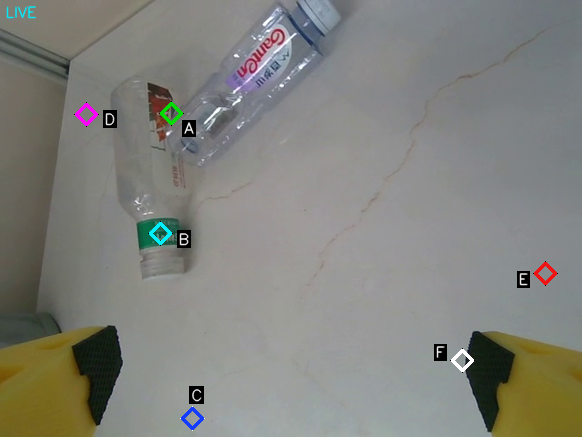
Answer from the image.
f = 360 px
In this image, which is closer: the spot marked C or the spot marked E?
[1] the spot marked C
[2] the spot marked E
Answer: 2
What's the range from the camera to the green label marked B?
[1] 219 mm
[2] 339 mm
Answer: 2
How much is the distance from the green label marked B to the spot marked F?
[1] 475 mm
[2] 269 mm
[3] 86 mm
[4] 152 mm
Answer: 2
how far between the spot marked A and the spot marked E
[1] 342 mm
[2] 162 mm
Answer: 1
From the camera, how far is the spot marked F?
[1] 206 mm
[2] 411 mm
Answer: 1
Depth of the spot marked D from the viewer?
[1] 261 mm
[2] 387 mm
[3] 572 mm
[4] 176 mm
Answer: 3
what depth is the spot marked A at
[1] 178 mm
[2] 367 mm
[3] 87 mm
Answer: 2
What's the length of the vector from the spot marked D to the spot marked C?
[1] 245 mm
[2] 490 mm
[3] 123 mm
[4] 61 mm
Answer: 2
